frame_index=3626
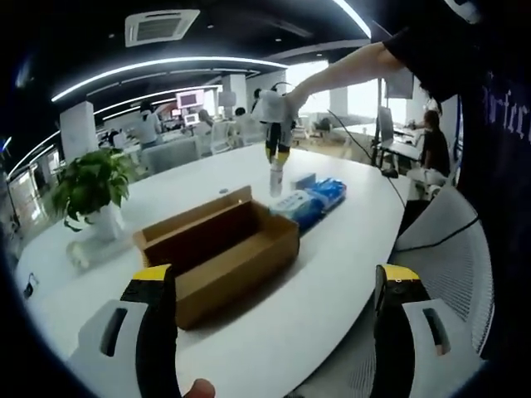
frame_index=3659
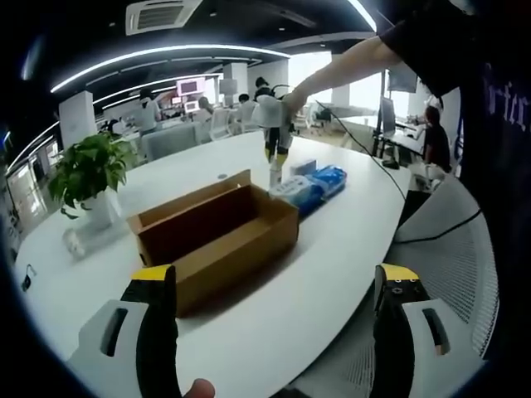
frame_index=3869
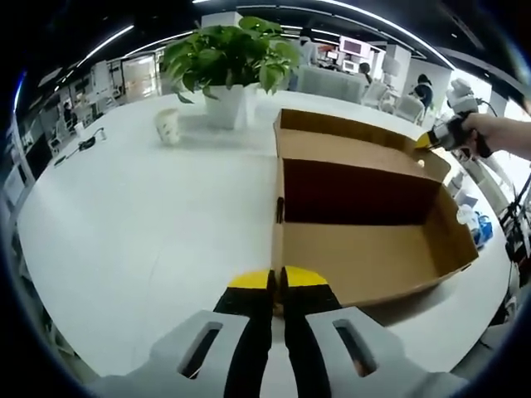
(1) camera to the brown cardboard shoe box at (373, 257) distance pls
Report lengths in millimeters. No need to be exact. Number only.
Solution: 202
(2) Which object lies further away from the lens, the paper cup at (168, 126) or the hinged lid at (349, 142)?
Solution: paper cup
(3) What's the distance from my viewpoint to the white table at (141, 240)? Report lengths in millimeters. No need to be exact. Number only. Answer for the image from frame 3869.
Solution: 197
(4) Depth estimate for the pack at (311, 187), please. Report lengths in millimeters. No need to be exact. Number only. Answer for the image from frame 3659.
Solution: 456
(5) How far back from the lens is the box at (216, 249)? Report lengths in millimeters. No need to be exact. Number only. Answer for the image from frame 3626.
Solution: 382
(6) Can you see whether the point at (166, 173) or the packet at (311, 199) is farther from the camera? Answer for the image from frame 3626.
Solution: point at (166, 173)
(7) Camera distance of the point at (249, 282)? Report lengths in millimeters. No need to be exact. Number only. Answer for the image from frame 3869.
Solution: 86
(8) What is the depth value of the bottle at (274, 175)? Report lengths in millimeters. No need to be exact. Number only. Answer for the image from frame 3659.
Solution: 502
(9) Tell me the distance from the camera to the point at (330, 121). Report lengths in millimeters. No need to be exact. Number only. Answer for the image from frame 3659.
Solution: 4429
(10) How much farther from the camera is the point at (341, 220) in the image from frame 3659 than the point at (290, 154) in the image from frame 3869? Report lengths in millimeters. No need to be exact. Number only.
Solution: 196
